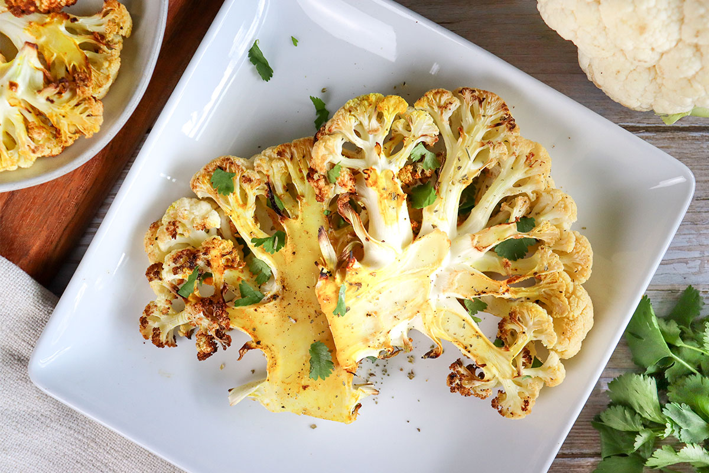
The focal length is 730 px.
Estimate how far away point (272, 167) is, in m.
0.345
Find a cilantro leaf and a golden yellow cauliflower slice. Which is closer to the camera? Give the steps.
Cilantro leaf: pixel (646, 336), depth: about 37.8 cm
Golden yellow cauliflower slice: pixel (453, 241), depth: about 33.6 cm
Compare the depths: 33.6 < 37.8
Answer: golden yellow cauliflower slice
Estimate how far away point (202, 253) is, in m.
0.342
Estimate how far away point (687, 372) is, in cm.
38.8
